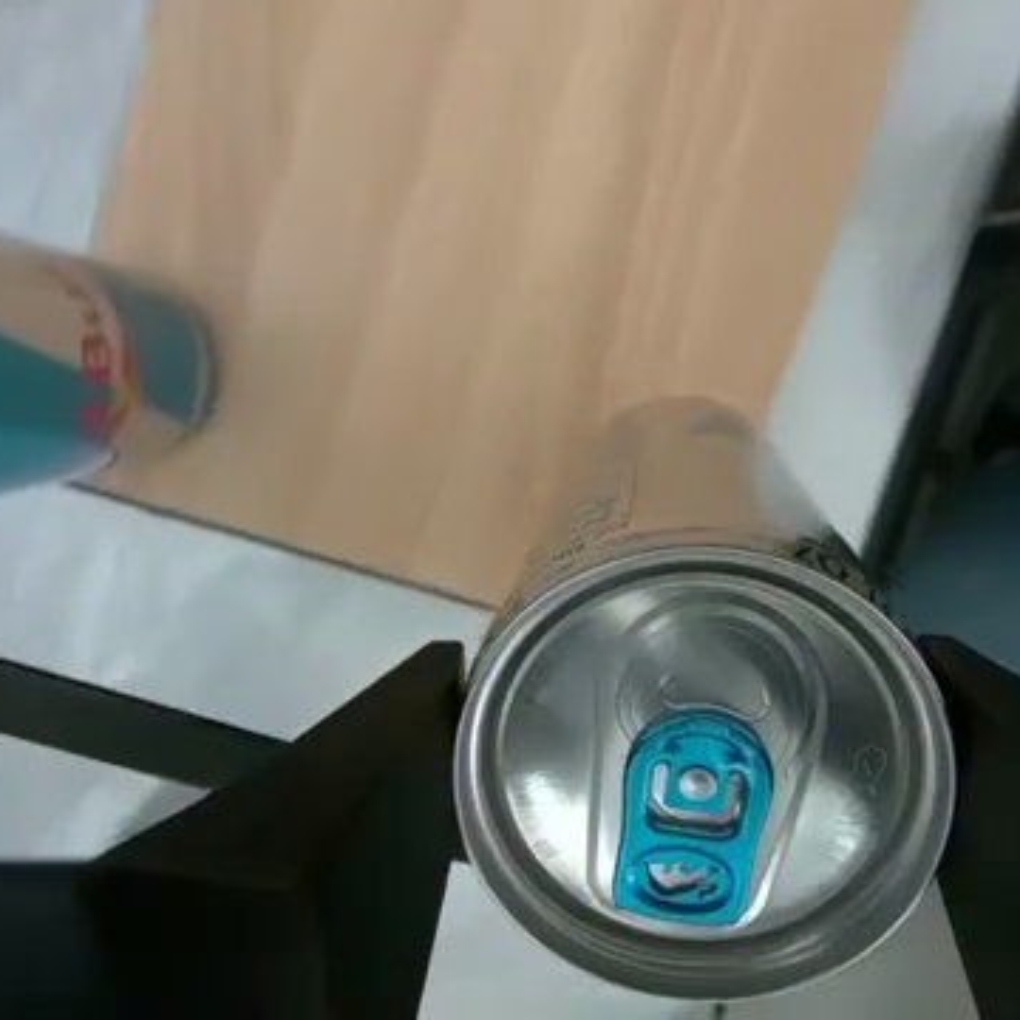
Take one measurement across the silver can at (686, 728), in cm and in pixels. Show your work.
Actual span ≈ 4.9 cm
Edges: (488, 885), (866, 587)
Apparent span = √((866 − 488)² + (885 − 587)²) = 481 px
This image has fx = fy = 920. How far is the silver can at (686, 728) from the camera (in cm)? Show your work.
Depth = focal length × actual span / apparent span = 920 × 4.9 / 481 = 9.4 cm
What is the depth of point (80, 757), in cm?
33.5
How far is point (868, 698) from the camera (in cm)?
9.1
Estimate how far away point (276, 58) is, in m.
0.246
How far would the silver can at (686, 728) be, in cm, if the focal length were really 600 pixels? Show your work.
Depth = focal length × actual span / apparent span = 600 × 4.9 / 481 = 6.1 cm
